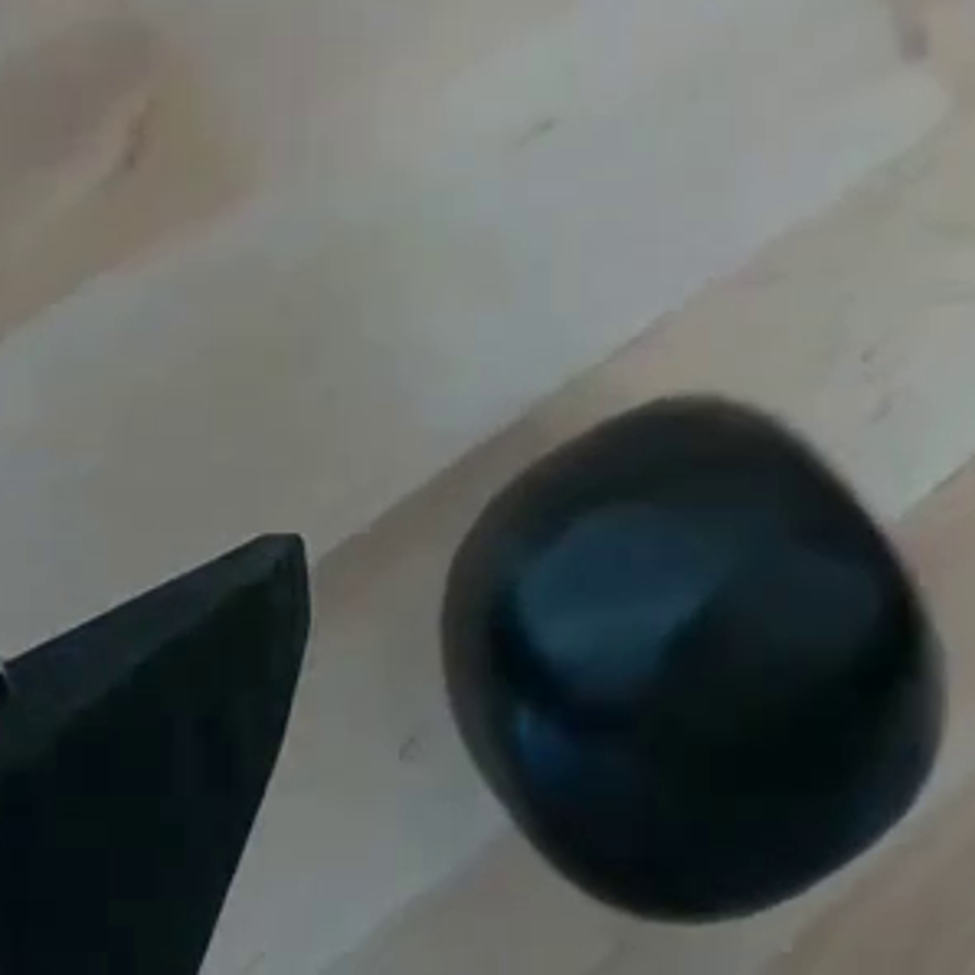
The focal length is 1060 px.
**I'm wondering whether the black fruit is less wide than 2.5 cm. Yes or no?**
no

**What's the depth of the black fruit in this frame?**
About 10.3 cm.

